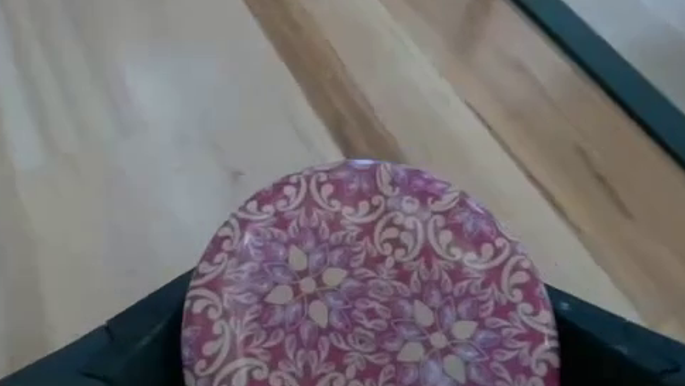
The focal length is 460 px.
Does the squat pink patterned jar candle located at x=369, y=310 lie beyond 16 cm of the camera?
no
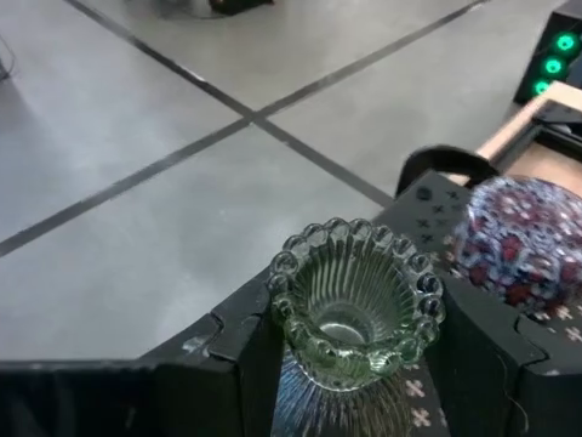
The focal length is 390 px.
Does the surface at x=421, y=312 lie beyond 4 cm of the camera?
yes
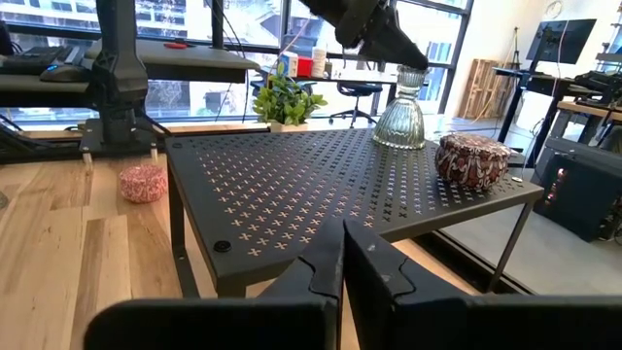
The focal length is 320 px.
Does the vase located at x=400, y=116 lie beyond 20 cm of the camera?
yes
